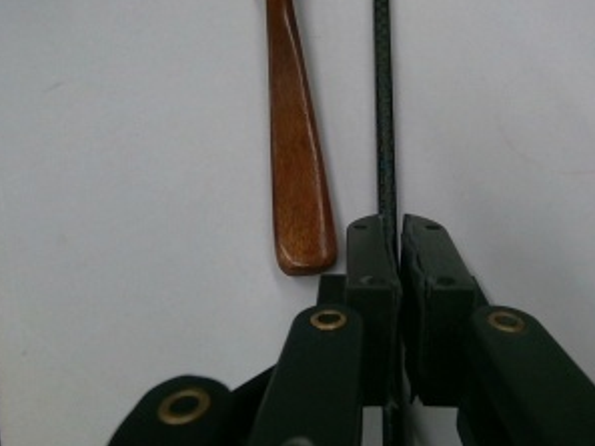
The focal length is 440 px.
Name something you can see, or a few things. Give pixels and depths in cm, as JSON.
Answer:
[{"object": "chopstick", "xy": [383, 99], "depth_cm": 12.9}]

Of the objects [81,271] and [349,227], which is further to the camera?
[81,271]

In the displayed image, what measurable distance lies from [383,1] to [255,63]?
4.9cm

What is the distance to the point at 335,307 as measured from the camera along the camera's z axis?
2.77 inches

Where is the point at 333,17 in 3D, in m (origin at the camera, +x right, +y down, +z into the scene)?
(0.013, -0.071, 0.148)

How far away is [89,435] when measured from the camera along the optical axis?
0.106m

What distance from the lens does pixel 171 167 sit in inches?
5.25

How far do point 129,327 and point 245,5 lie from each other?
115 millimetres

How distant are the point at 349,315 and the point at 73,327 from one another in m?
0.082

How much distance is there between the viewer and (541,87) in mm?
124

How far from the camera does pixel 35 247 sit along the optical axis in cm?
13.0

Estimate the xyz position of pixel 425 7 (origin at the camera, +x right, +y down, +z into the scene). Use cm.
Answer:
(4.4, -7.4, 14.4)

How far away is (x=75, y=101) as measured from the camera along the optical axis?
15.0 cm

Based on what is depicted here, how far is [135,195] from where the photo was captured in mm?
132

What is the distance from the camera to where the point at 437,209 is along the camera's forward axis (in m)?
0.114

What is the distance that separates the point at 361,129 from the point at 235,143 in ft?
0.125

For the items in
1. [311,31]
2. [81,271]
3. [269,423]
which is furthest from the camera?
[311,31]

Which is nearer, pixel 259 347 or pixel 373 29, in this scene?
pixel 259 347
